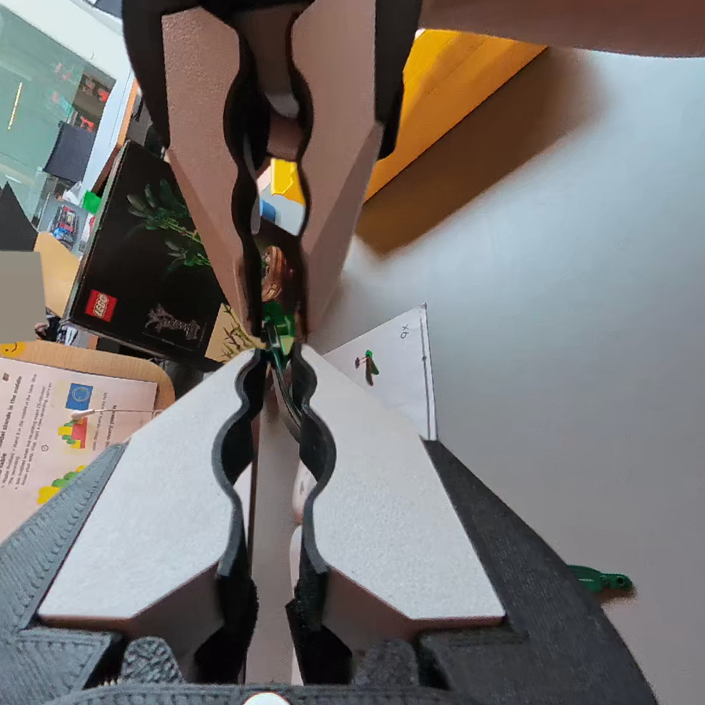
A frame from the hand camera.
<question>Guess how far the surface at [188, 281] is from the lens. [millimetres]</question>
<answer>496 millimetres, roughly.</answer>
<question>Can you tell how far the yellow bin at pixel [449, 94] is from the camera, in millimetres?</question>
<answer>495 millimetres, roughly.</answer>
<question>What is the distance between the camera and the black set box at pixel [139, 271], in millimetres?</question>
<answer>Close to 462 millimetres.</answer>
<question>Need depth of the surface at [425, 137] from the camera. [millimetres]</question>
<answer>It's roughly 532 millimetres from the lens.</answer>
